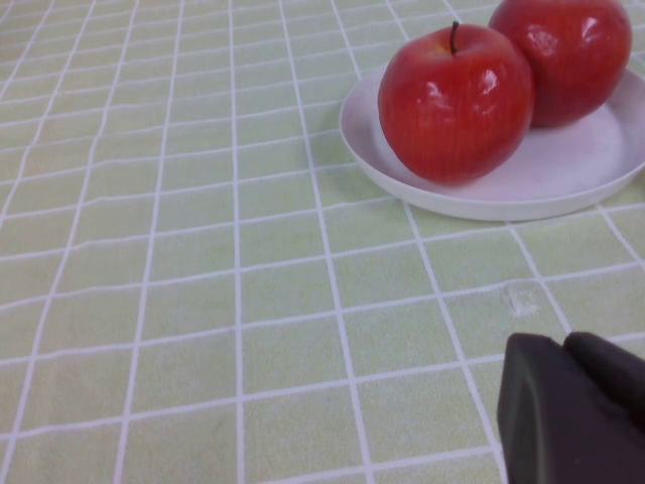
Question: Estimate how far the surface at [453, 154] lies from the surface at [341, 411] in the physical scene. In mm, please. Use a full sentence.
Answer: The vector from the surface at [341, 411] to the surface at [453, 154] has a length of 143 mm.

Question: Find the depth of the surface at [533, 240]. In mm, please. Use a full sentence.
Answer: From the lens, the surface at [533, 240] is about 316 mm away.

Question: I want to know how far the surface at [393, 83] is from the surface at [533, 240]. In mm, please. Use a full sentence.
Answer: Measured in 3D, the distance from the surface at [393, 83] to the surface at [533, 240] is 110 mm.

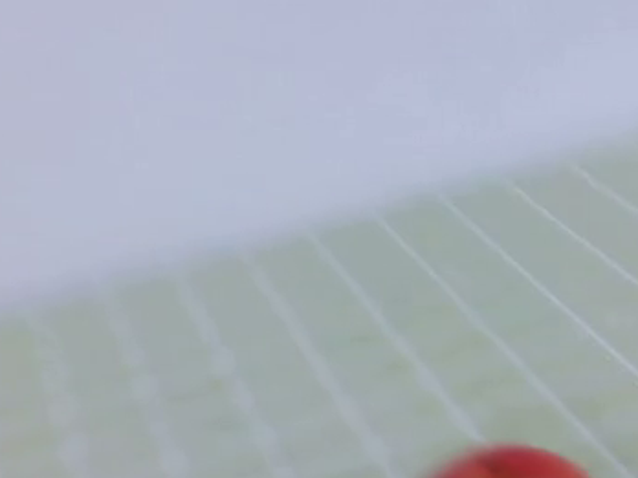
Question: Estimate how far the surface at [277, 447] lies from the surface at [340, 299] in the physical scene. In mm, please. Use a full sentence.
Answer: The vector from the surface at [340, 299] to the surface at [277, 447] has a length of 149 mm.

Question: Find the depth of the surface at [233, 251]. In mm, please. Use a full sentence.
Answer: From the lens, the surface at [233, 251] is about 775 mm away.

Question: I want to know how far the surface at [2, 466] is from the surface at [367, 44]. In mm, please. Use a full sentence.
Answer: Measured in 3D, the distance from the surface at [2, 466] to the surface at [367, 44] is 351 mm.

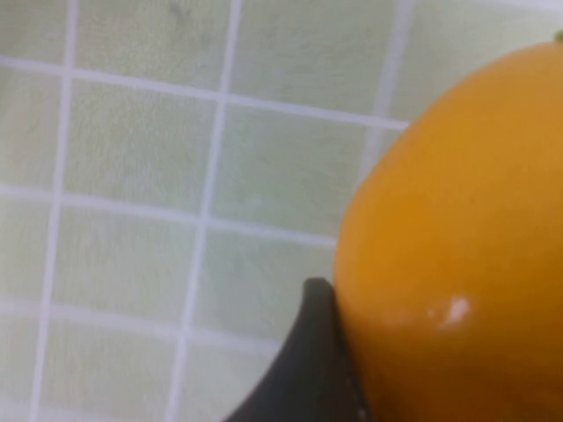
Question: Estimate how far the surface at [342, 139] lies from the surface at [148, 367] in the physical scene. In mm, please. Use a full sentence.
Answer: The vector from the surface at [148, 367] to the surface at [342, 139] has a length of 99 mm.

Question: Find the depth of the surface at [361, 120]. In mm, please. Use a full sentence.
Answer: From the lens, the surface at [361, 120] is about 165 mm away.

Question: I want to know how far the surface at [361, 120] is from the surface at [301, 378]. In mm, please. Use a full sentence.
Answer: Measured in 3D, the distance from the surface at [361, 120] to the surface at [301, 378] is 106 mm.

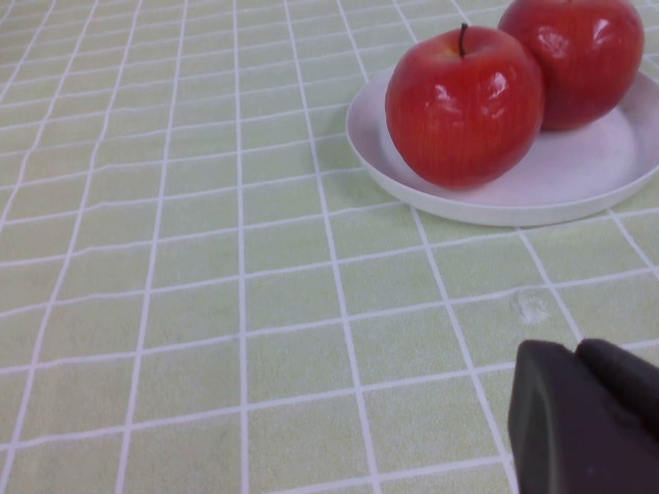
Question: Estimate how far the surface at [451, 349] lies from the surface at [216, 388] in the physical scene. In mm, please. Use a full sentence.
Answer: The vector from the surface at [216, 388] to the surface at [451, 349] has a length of 104 mm.

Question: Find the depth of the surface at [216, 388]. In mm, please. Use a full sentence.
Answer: From the lens, the surface at [216, 388] is about 272 mm away.

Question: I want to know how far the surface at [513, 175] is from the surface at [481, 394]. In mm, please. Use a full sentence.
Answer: Measured in 3D, the distance from the surface at [513, 175] to the surface at [481, 394] is 150 mm.

